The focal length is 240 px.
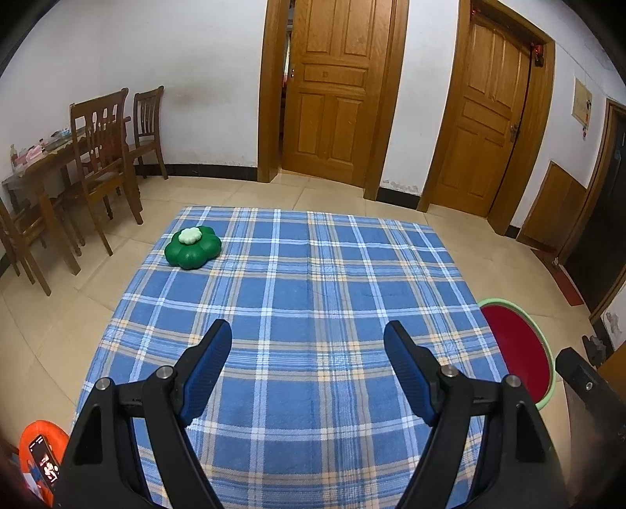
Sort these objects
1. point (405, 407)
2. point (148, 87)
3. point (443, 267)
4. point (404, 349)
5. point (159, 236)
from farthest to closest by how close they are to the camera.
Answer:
point (148, 87) > point (159, 236) > point (443, 267) > point (405, 407) > point (404, 349)

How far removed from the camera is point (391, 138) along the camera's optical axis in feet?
4.94

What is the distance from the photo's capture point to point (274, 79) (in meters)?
1.42

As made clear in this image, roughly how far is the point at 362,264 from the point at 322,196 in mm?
1506

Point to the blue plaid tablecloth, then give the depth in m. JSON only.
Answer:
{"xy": [305, 274], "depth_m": 0.354}

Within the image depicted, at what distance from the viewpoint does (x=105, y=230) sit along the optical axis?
1281mm

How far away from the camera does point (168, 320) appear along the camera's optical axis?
0.872ft

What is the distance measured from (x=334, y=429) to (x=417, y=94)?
5.970 feet

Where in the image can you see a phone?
(41,458)

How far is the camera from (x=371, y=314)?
30.7 cm

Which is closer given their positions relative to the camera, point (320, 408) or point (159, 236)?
point (320, 408)

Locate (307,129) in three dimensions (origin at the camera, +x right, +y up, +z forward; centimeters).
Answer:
(-2.6, 111.6, 186.3)

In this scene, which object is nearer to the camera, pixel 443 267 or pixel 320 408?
pixel 320 408

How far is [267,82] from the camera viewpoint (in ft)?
4.54

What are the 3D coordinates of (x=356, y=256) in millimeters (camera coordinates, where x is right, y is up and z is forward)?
(78, 5, 398)

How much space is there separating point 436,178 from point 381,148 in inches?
19.96

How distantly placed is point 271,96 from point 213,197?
89.7cm

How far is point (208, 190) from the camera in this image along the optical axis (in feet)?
5.83

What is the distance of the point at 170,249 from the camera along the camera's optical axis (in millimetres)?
333
